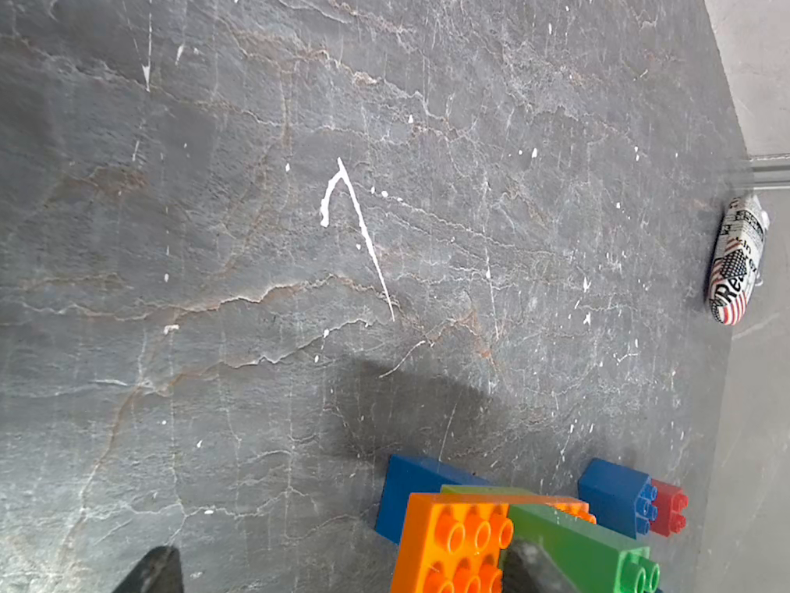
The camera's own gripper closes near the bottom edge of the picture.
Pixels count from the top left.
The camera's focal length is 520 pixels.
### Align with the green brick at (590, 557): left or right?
right

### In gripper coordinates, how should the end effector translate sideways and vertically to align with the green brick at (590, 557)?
right: 81 mm, down: 61 mm

